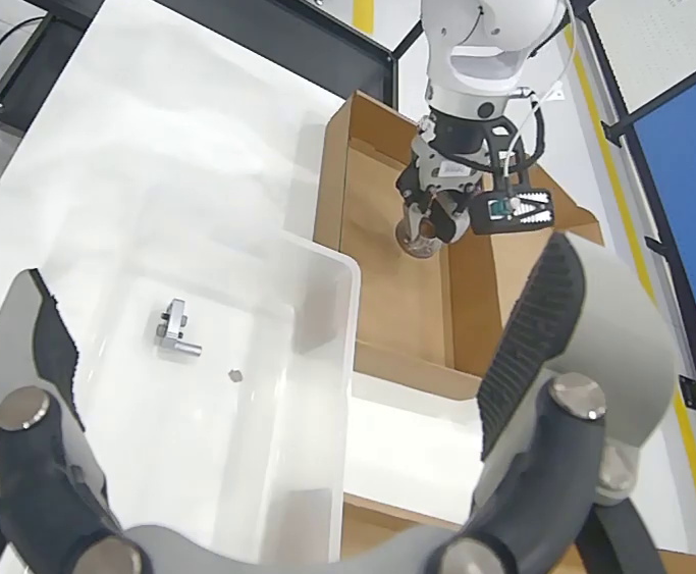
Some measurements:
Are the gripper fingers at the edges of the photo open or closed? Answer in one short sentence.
The gripper is open.
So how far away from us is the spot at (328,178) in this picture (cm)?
Somewhere near 53.5 cm.
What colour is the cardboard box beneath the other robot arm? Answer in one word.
Brown
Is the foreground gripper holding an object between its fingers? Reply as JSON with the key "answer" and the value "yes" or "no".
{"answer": "no"}
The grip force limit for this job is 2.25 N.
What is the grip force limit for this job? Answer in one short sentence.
The grip force limit is 2.25 N.
